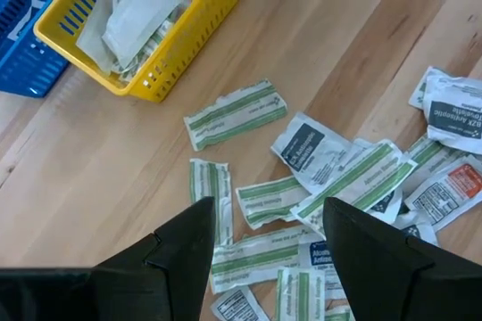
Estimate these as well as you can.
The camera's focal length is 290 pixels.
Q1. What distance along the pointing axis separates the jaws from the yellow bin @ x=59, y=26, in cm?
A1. 17.0 cm

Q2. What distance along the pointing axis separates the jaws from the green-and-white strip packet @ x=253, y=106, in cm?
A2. 14.5 cm

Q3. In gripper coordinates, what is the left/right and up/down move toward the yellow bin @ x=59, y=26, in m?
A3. 0.166 m to the left, then 0.081 m up

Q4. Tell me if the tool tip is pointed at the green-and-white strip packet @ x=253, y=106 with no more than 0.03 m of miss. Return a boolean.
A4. True

